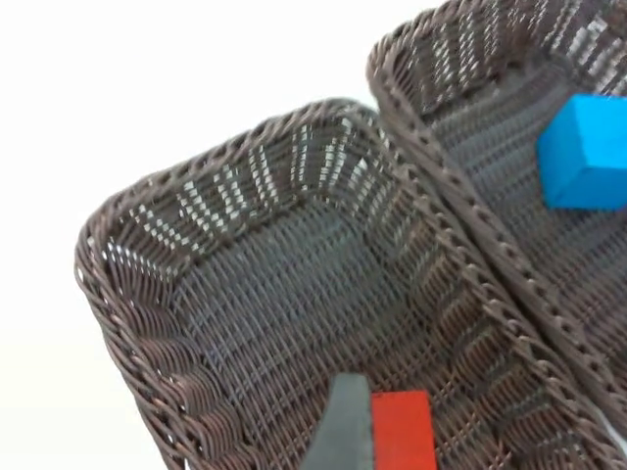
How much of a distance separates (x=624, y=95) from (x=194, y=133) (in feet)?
0.95

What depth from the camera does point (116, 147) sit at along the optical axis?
1.325 feet

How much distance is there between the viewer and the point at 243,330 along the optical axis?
355 mm

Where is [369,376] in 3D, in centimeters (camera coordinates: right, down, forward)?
(3.4, 7.3, 34.9)

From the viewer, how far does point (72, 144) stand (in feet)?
1.32

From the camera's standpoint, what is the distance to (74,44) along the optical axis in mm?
431

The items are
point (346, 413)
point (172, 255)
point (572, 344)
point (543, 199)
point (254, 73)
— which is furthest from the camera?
point (254, 73)

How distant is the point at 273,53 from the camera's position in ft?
1.44

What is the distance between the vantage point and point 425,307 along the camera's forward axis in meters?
0.36

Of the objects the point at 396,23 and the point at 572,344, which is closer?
the point at 572,344

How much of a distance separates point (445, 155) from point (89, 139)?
23.6 centimetres

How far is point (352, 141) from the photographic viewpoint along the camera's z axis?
36.0 centimetres

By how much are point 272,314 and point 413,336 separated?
0.282ft

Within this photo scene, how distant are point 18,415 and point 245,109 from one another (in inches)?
9.47

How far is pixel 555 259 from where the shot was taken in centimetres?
37.5

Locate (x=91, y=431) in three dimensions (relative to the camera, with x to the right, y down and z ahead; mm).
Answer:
(-125, 102, 340)

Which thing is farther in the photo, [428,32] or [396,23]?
[396,23]

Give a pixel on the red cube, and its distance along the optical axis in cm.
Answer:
(404,433), 28.9 cm

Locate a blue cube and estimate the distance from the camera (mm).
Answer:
(586, 153), 341 mm
